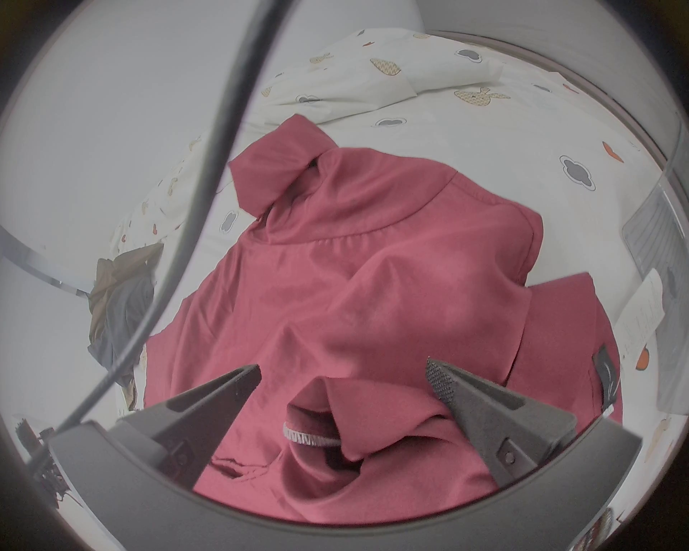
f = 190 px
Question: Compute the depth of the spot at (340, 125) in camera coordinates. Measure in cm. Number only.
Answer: 24.1

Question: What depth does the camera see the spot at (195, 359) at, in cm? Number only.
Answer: 17.5

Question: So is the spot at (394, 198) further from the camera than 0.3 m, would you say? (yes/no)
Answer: No

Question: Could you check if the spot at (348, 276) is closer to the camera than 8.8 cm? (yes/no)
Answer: No

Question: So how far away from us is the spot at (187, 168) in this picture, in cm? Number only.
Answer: 32.8

